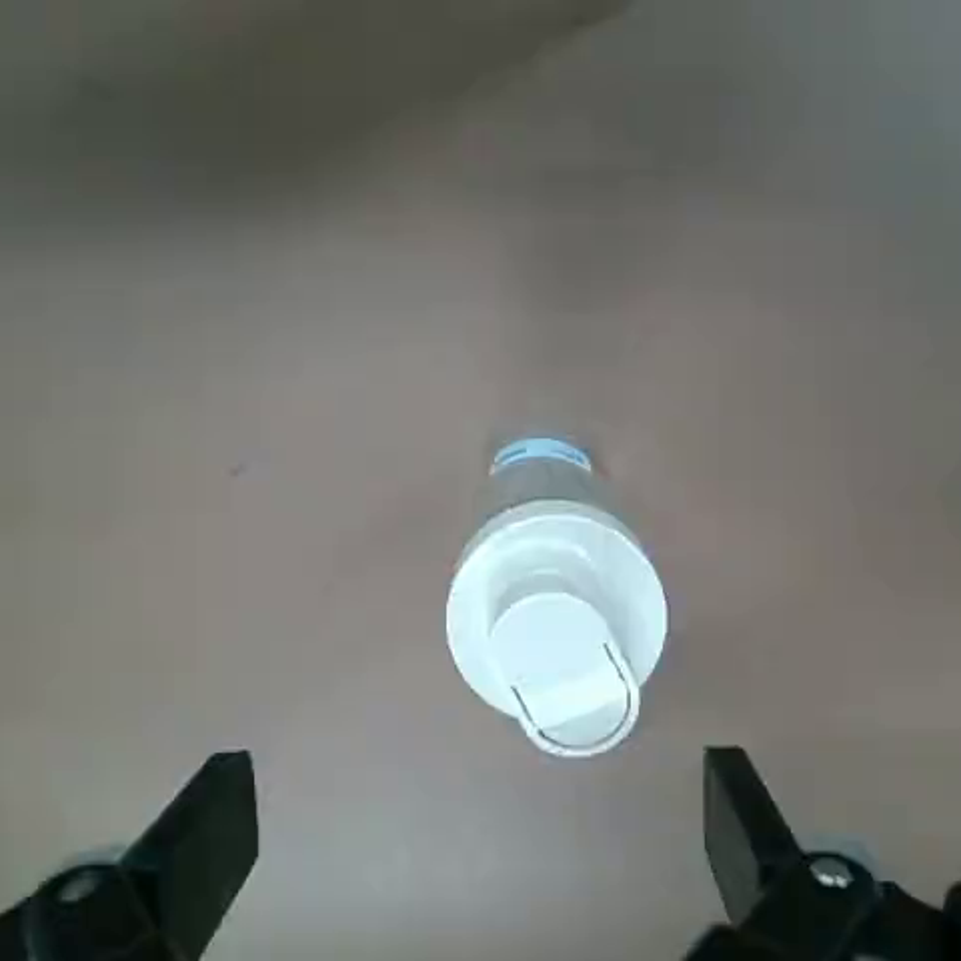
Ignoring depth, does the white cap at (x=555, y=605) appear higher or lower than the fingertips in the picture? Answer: Higher
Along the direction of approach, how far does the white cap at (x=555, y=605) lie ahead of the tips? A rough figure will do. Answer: ~2 centimetres
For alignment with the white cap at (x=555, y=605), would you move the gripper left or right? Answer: Right
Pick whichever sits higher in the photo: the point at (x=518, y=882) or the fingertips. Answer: The fingertips
